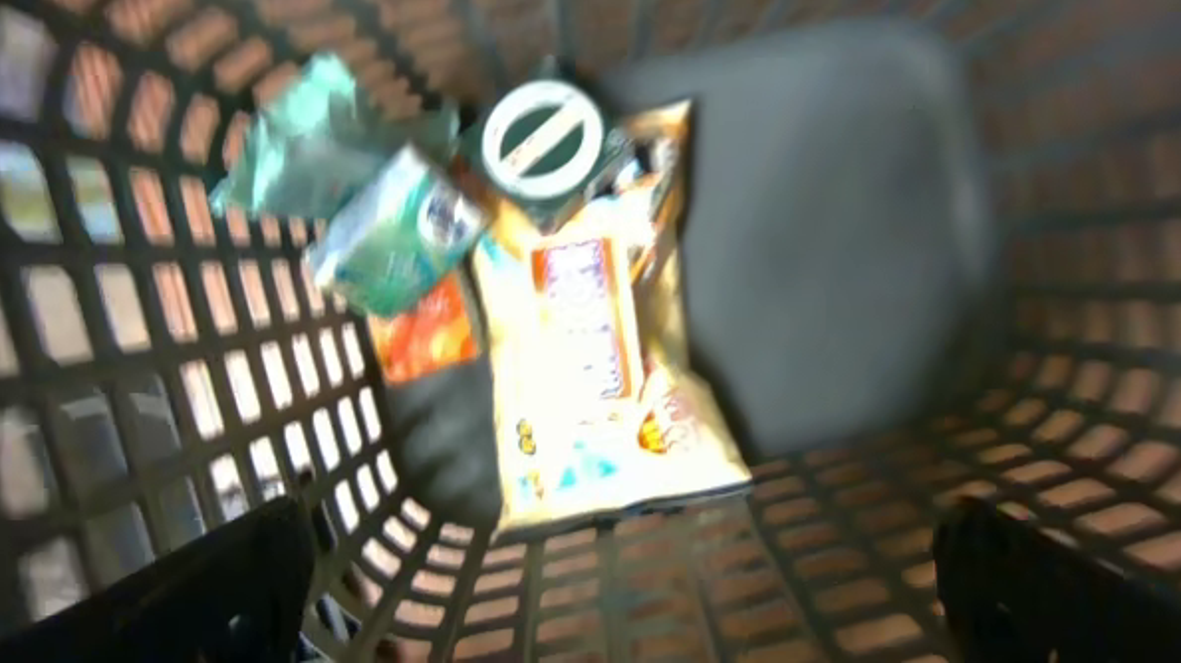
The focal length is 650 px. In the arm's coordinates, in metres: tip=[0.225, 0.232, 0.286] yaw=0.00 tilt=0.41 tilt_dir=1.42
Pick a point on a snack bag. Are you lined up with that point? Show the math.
Snack bag: at (586, 354)
Where the gripper would land: (588, 351)
Gap right in the picture ≈ -0.001 m
Gap up in the picture ≈ -0.001 m
Picture right, in the arm's axes = (cos(yaw), sin(yaw)) = (cos(0.00), sin(0.00)) = (1.000, 0.000)
Picture up, in the arm's axes = (-sin(yaw), cos(yaw)) = (0.000, 1.000)
Move = gap right × picture right + gap up × picture up = -0.001 × (1.000, 0.000) + (-0.001) × (0.000, 1.000) = (-0.001, -0.001) m
New position = tip + move = (0.225, 0.232) + (-0.001, -0.001) = (0.224, 0.231) m
Distance to move = √((-0.001)² + (-0.001)²) = 0.001 m
Lined up (within 0.02 m)? 0.001 < 0.02, so yes
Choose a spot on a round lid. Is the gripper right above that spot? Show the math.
Round lid: at (540, 137)
Where the gripper would land: (588, 351)
Gap right in the picture ≈ -0.025 m
Gap up in the picture ≈ 0.105 m
Picture right, in the arm's axes = (cos(yaw), sin(yaw)) = (cos(0.00), sin(0.00)) = (1.000, 0.000)
Picture up, in the arm's axes = (-sin(yaw), cos(yaw)) = (0.000, 1.000)
Move = gap right × picture right + gap up × picture up = -0.025 × (1.000, 0.000) + 0.105 × (0.000, 1.000) = (-0.025, 0.105) m
New position = tip + move = (0.225, 0.232) + (-0.025, 0.105) = (0.200, 0.337) m
Distance to move = √((-0.025)² + 0.105²) = 0.108 m
Lined up (within 0.02 m)? 0.108 ≥ 0.02, so no
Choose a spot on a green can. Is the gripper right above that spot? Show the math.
Green can: at (388, 237)
Where the gripper would land: (588, 351)
Gap right in the picture ≈ -0.089 m
Gap up in the picture ≈ 0.053 m
Picture right, in the arm's axes = (cos(yaw), sin(yaw)) = (cos(0.00), sin(0.00)) = (1.000, 0.000)
Picture up, in the arm's axes = (-sin(yaw), cos(yaw)) = (0.000, 1.000)
Move = gap right × picture right + gap up × picture up = -0.089 × (1.000, 0.000) + 0.053 × (0.000, 1.000) = (-0.089, 0.053) m
New position = tip + move = (0.225, 0.232) + (-0.089, 0.053) = (0.136, 0.285) m
Distance to move = √((-0.089)² + 0.053²) = 0.104 m
Lined up (within 0.02 m)? 0.104 ≥ 0.02, so no
